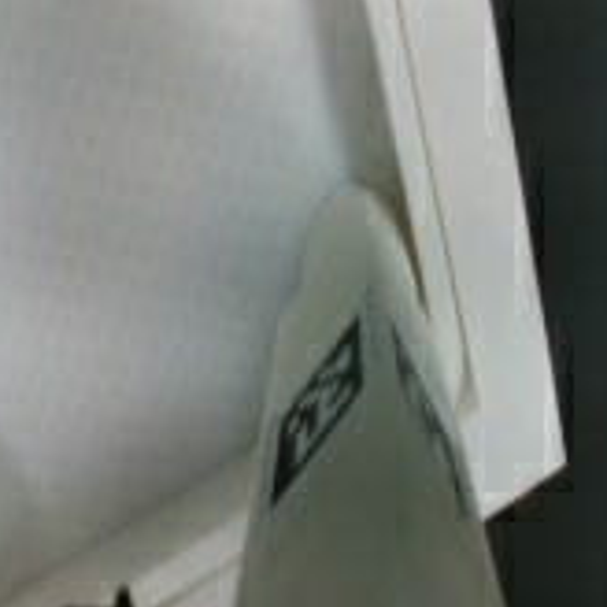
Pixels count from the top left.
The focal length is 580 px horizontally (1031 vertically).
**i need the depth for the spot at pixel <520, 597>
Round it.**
21 cm

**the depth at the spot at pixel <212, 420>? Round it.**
20 cm

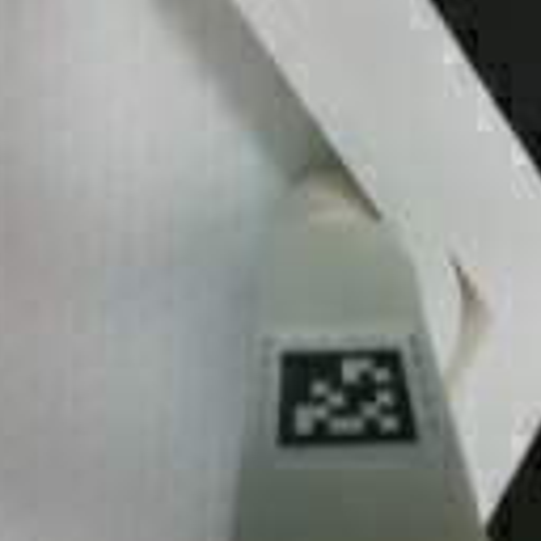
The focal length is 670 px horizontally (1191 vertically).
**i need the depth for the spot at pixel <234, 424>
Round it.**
19 cm

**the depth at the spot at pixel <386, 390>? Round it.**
9 cm

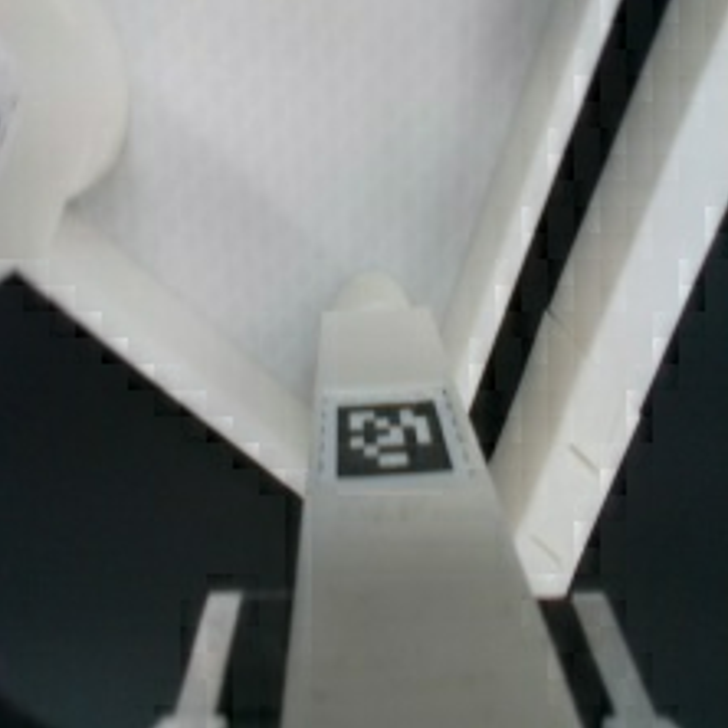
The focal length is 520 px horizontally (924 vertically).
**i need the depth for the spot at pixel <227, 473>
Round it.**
18 cm

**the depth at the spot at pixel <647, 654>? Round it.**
21 cm

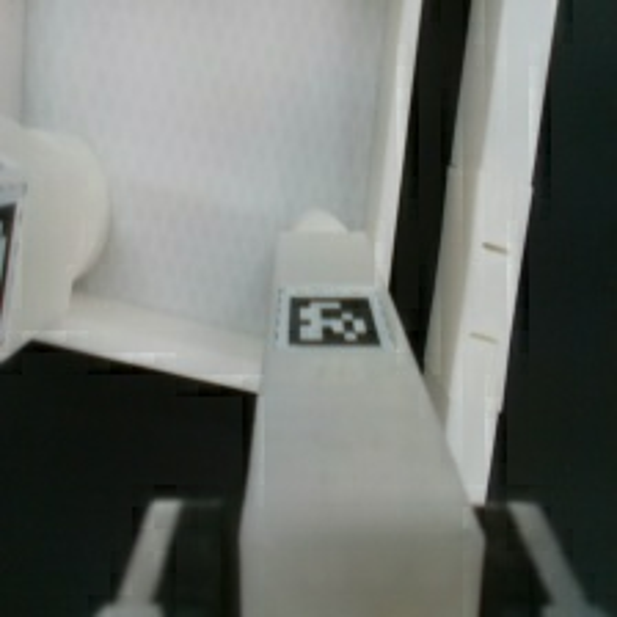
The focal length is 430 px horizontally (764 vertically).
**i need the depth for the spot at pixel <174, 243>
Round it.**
18 cm

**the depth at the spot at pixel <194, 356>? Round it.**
16 cm

